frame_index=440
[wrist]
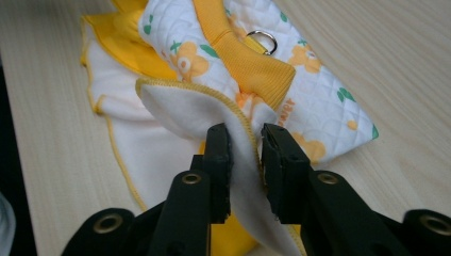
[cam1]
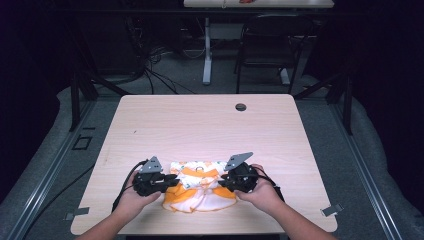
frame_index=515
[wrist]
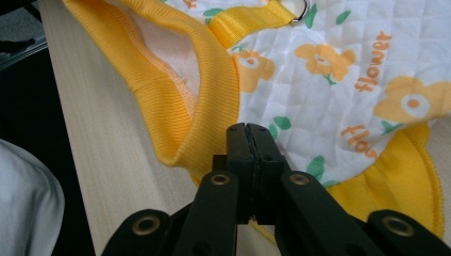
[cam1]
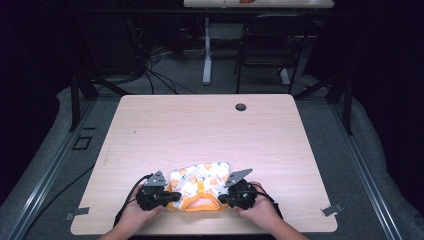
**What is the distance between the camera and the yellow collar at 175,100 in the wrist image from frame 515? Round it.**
4 inches or so.

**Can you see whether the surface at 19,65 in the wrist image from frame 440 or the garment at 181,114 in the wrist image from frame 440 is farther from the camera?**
My answer is the surface at 19,65 in the wrist image from frame 440.

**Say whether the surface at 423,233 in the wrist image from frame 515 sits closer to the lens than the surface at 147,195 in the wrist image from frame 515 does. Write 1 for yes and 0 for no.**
1

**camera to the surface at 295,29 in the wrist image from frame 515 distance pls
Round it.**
The camera is 4 inches from the surface at 295,29 in the wrist image from frame 515.

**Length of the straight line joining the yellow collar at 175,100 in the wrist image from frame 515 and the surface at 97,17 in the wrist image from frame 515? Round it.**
Looks like 2 inches.

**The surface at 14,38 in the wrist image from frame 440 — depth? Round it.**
I'd estimate 9 inches.

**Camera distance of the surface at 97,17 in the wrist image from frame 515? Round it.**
Approximately 4 inches.

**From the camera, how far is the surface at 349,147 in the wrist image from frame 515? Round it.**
It's roughly 4 inches from the lens.

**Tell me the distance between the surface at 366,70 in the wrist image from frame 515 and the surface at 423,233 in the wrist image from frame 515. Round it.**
That's roughly 3 inches.

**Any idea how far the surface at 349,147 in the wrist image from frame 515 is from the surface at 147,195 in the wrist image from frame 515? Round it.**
4 inches or so.

